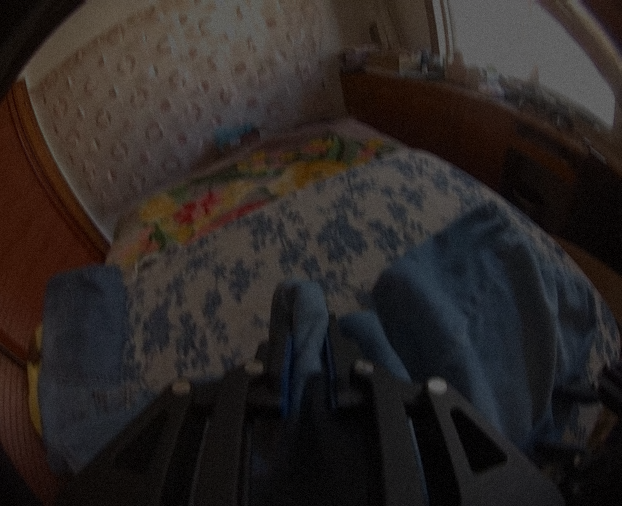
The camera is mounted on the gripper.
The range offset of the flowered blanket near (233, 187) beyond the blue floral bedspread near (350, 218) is 668 millimeters.
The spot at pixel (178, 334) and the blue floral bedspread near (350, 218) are 225 millimeters apart.
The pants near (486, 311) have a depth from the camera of 159 millimeters.
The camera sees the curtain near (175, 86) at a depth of 1174 millimeters.
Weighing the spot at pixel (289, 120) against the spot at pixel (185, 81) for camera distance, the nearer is the spot at pixel (185, 81).
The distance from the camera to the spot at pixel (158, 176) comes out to 1547 millimeters.
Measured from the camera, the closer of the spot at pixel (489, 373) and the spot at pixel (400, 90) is the spot at pixel (489, 373).
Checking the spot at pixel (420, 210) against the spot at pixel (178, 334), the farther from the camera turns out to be the spot at pixel (420, 210).
